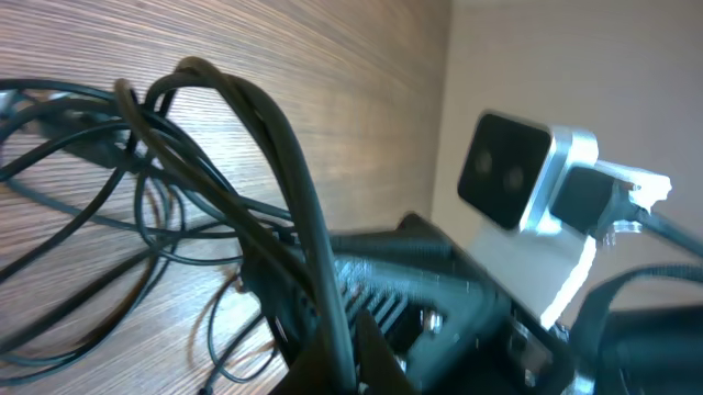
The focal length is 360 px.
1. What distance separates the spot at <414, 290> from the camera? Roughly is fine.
12 centimetres
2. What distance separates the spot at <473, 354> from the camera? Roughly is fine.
13 centimetres
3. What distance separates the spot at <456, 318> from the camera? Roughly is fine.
12 centimetres
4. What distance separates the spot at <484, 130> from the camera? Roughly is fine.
15 centimetres
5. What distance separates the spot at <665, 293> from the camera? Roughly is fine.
70 centimetres
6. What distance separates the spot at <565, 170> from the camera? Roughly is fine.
12 centimetres
